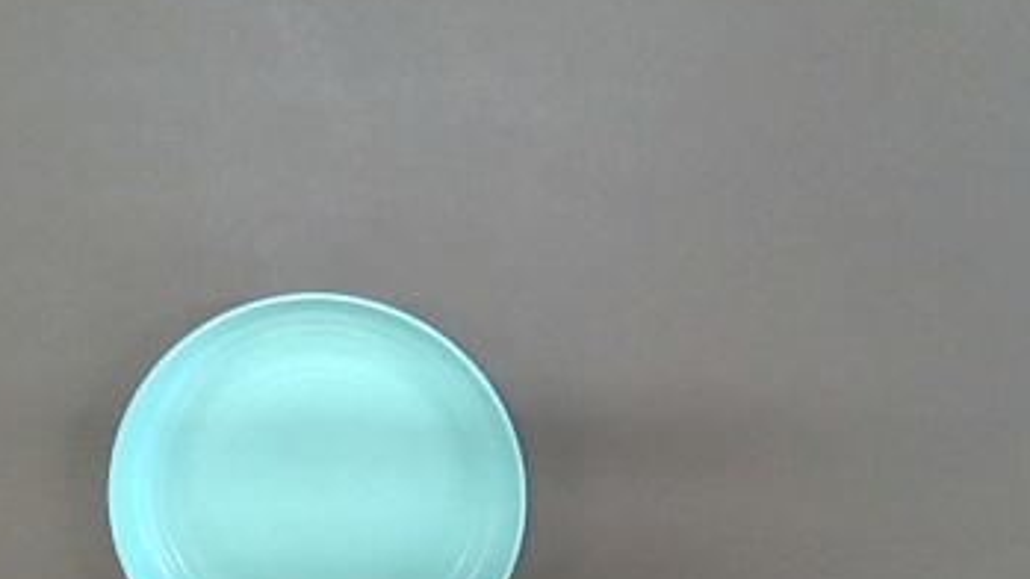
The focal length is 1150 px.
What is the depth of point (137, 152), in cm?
53.9
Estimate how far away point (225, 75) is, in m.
0.532
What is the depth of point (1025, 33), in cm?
53.0
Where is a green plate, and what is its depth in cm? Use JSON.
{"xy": [320, 494], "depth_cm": 56.6}
